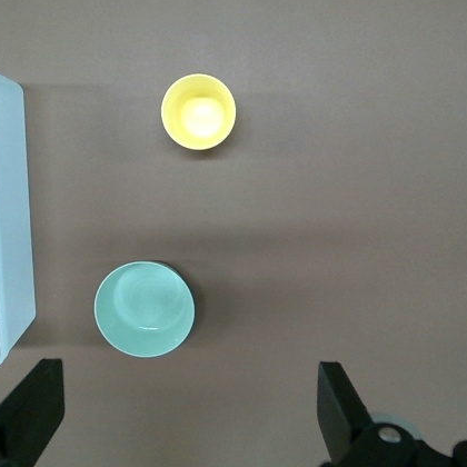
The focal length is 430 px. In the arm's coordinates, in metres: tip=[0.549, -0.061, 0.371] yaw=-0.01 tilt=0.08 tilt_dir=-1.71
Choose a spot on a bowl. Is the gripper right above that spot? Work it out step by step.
Bowl: at (143, 308)
Spot straight below the gripper: (215, 203)
Error right in the picture ~ -0.095 m
Error up in the picture ~ -0.135 m
Picture right, in the arm's axes = (cos(yaw), sin(yaw)) = (cos(-0.01), sin(-0.01)) = (1.000, -0.010)
Picture up, in the arm's axes = (-sin(yaw), cos(yaw)) = (0.010, 1.000)
Move = error right * picture right + error up * picture up = -0.095 * (1.000, -0.010) + (-0.135) * (0.010, 1.000) = (-0.096, -0.134) m
New position = tip + move = (0.549, -0.061) + (-0.096, -0.134) = (0.453, -0.195) m
Length of the move = sqrt((-0.096)**2 + (-0.134)**2) = 0.165 m
Lined up (within 0.02 m)? 0.165 >= 0.02, so no
